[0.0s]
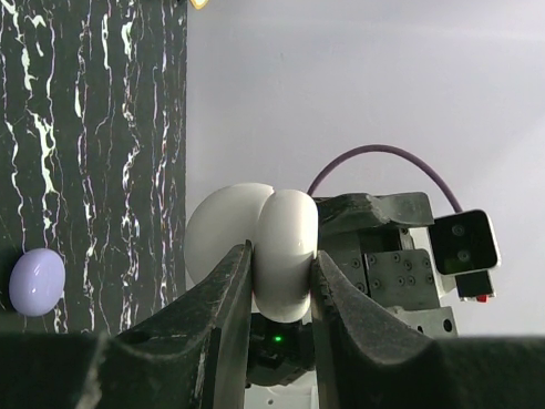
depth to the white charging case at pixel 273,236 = 14.0 cm.
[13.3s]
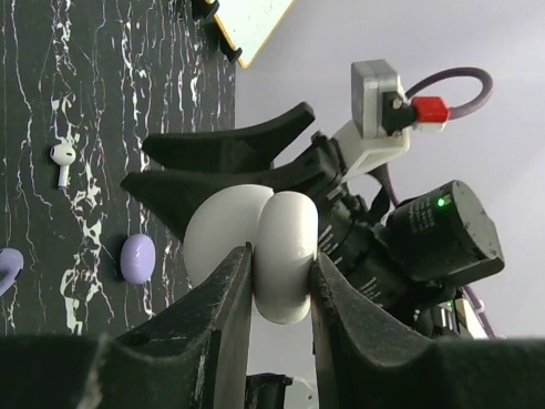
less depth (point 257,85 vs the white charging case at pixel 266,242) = The white charging case at pixel 266,242.
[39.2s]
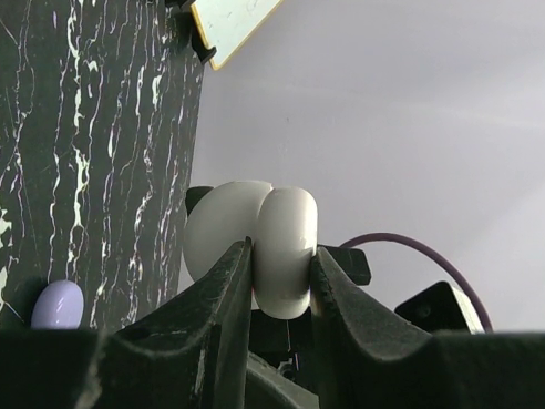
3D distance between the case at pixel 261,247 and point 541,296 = 80.6 cm.
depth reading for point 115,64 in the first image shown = 45.5 cm.
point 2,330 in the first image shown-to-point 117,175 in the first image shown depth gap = 16.8 cm.
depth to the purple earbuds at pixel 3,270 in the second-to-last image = 26.8 cm.
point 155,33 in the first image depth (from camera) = 56.3 cm.
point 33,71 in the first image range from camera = 32.2 cm.
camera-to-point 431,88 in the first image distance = 71.4 cm.
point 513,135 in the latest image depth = 75.3 cm.
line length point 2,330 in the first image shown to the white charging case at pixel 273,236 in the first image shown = 26.3 cm.
